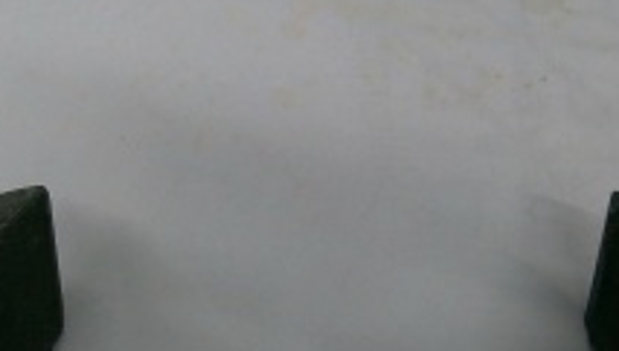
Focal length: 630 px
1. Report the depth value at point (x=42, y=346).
~8.6 centimetres.
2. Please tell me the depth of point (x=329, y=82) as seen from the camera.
~12.4 centimetres.
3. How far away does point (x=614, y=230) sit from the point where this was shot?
~8.8 centimetres.
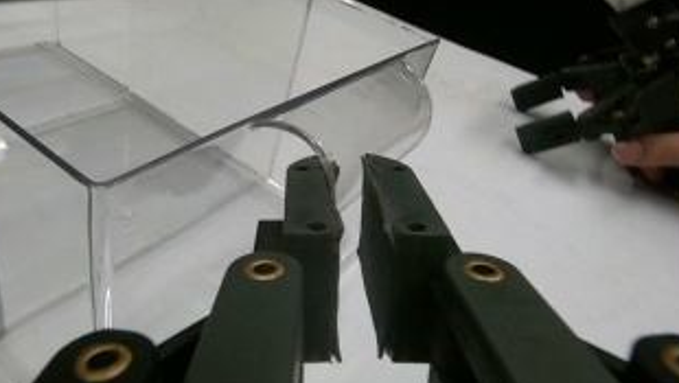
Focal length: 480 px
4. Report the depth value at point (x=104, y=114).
~26.2 centimetres.
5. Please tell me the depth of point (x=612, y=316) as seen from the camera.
~24.9 centimetres.
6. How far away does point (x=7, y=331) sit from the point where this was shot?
~15.0 centimetres.
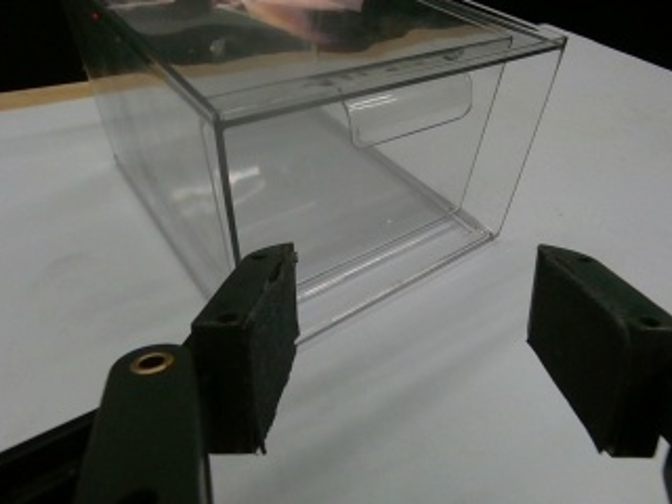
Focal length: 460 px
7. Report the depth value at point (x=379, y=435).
~17.3 centimetres.
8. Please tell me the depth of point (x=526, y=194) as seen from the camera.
~29.5 centimetres.
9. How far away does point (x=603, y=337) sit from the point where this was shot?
~7.1 centimetres.
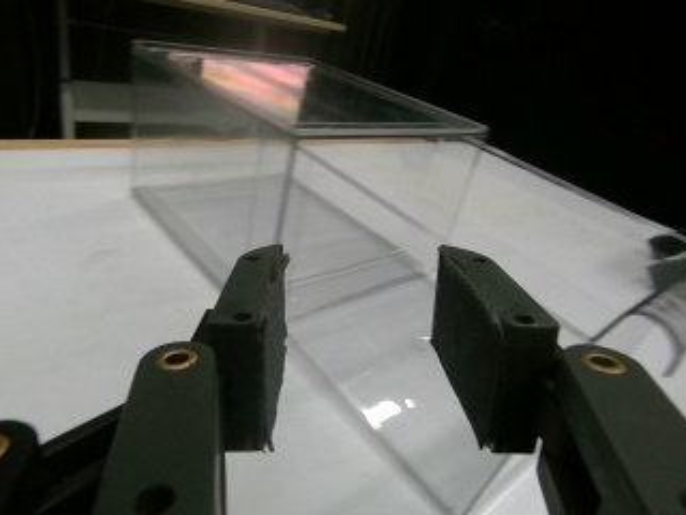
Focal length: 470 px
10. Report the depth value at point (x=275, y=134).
~20.7 centimetres.
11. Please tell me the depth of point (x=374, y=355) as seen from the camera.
~26.0 centimetres.
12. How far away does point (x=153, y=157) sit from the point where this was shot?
~31.4 centimetres.
